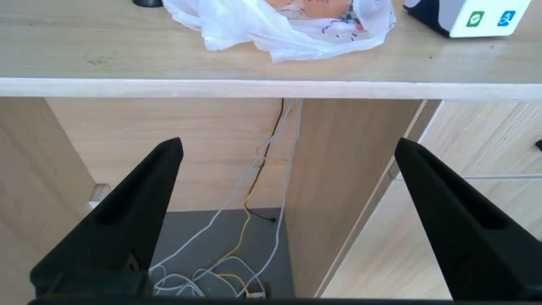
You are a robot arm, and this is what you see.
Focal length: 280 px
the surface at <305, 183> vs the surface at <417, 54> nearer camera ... The surface at <417, 54>.
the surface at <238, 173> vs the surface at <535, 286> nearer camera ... The surface at <535, 286>.
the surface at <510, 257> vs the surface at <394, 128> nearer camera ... The surface at <510, 257>.
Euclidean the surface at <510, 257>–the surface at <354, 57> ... 24.0 centimeters.
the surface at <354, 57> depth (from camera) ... 27.3 centimeters.
